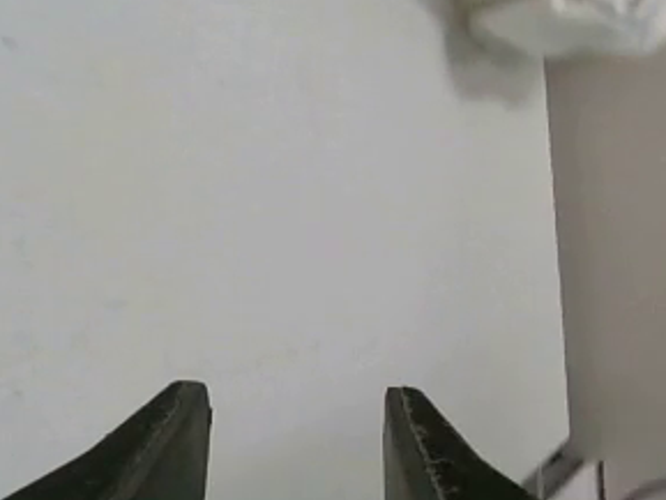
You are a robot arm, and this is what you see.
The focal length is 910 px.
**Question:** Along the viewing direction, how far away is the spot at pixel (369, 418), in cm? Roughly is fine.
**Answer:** 51

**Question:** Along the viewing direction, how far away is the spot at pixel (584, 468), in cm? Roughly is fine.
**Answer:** 84

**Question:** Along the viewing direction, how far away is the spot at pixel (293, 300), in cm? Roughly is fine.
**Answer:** 45

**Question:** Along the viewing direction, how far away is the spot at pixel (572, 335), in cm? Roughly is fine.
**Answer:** 85

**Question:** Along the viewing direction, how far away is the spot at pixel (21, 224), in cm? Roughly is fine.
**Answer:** 31

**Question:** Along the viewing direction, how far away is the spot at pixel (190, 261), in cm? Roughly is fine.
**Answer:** 38

